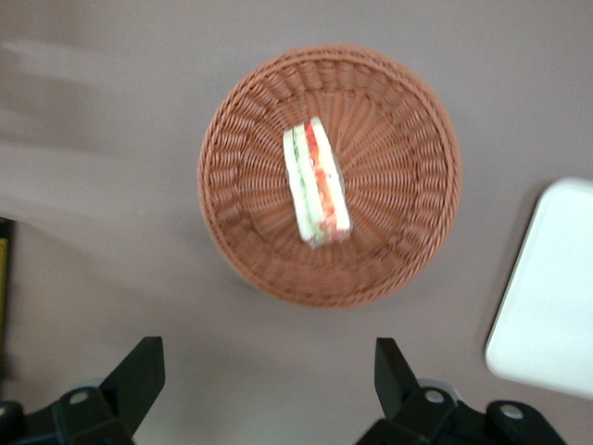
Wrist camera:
**Question:** Please estimate how far the cream-white tray at (551, 288) lies from the sandwich at (317, 181).
A) 90.5 cm B) 56.1 cm C) 34.8 cm D) 21.6 cm
**Answer:** C

**Question:** Which lies at a shorter distance from the camera: the cream-white tray at (551, 288) or the sandwich at (317, 181)?
A) the sandwich B) the cream-white tray
**Answer:** A

**Question:** Tell me how far it is between the wide reddish-brown basket at (398, 139) and the spot at (420, 166).
A) 4.1 cm B) 7.9 cm
**Answer:** A

**Question:** Give me the depth of the spot at (420, 166).
A) 42.7 cm B) 80.2 cm
**Answer:** A

**Question:** Estimate, in the real 3D scene, the distance from the spot at (346, 169) to the spot at (29, 21).
A) 61.4 cm B) 42.9 cm C) 87.9 cm
**Answer:** B

**Question:** Looking at this photo, what's the depth of the spot at (439, 186)?
A) 40.2 cm B) 19.5 cm
**Answer:** A

**Question:** Tell me the distance between the spot at (346, 230) and the spot at (292, 402).
A) 31.1 cm B) 89.3 cm C) 18.4 cm D) 52.7 cm
**Answer:** A

**Question:** which is nearer, the spot at (346, 169) or the spot at (292, 402)
A) the spot at (346, 169) B) the spot at (292, 402)
**Answer:** A

